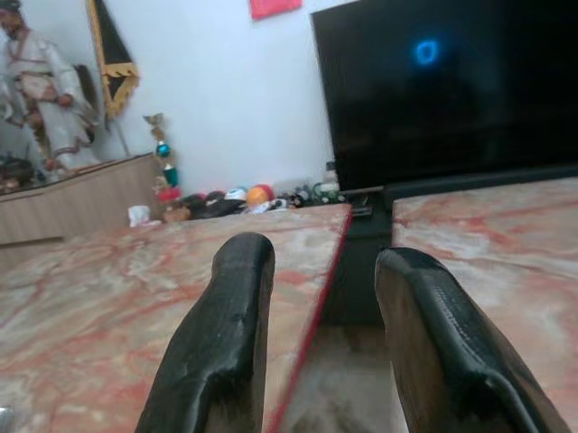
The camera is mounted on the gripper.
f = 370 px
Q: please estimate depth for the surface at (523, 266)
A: Its depth is about 0.469m.
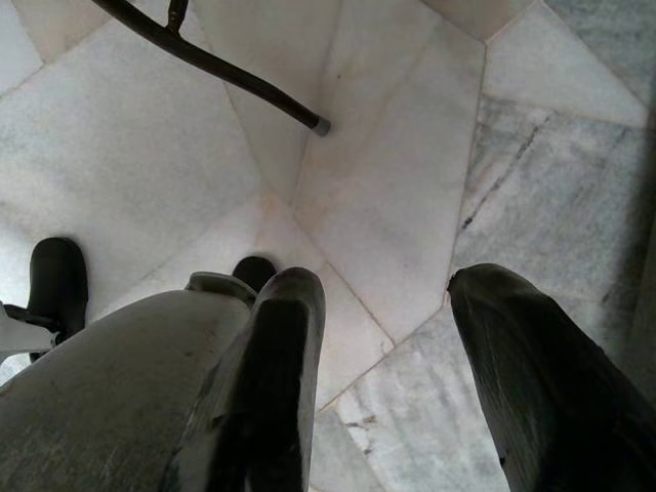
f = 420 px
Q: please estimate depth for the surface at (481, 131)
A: Its depth is about 0.637m.
